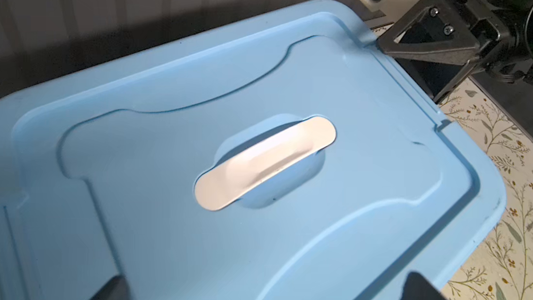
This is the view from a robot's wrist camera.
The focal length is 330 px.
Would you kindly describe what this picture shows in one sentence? A light blue plastic lid with a white handle in its middle fills most of the view, with a black mechanical part at the upper right and a floral-patterned surface beside it.
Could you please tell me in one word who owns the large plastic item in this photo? Unknown
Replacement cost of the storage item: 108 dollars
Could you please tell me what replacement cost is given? 108 dollars
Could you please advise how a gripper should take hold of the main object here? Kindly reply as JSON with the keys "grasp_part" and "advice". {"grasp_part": "handle", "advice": "Close the fingers around the middle of the handle, using the recesses beside it, and lift slowly while keeping it level."}
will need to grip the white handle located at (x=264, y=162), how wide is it 2.6 centimetres
